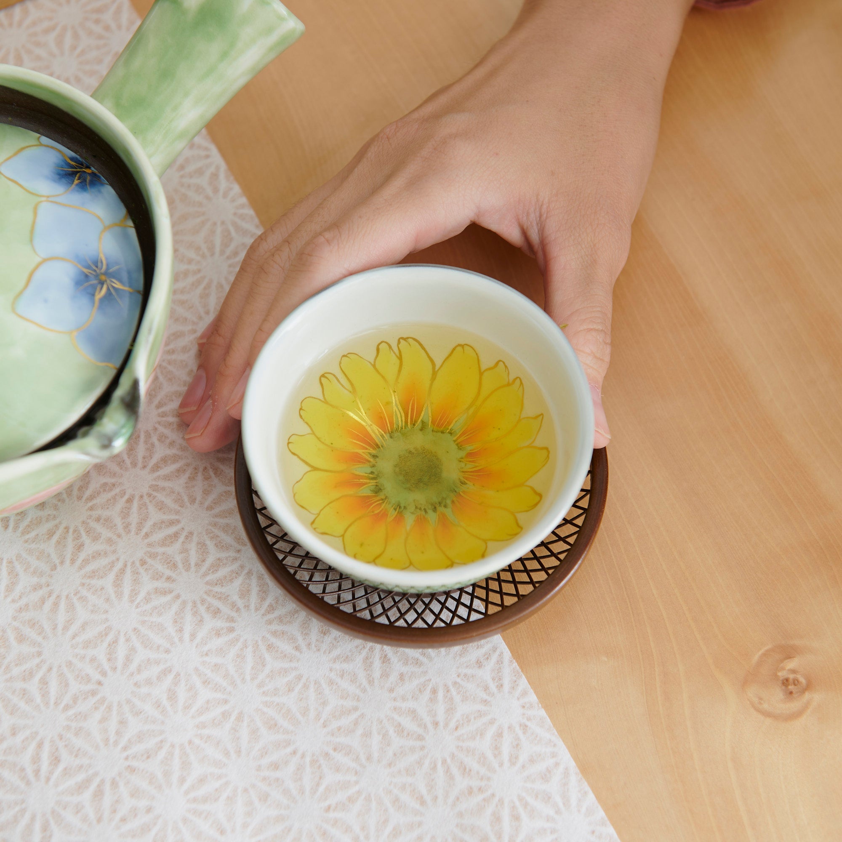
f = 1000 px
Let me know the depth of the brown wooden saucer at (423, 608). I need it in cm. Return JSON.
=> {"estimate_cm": 28.6}
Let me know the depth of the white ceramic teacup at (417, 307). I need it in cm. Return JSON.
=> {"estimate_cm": 28.4}
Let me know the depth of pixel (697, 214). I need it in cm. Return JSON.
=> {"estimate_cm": 34.7}
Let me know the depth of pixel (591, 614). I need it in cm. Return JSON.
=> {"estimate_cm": 30.2}
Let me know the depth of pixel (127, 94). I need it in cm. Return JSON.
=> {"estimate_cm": 25.2}
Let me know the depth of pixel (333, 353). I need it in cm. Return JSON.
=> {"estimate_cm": 28.8}
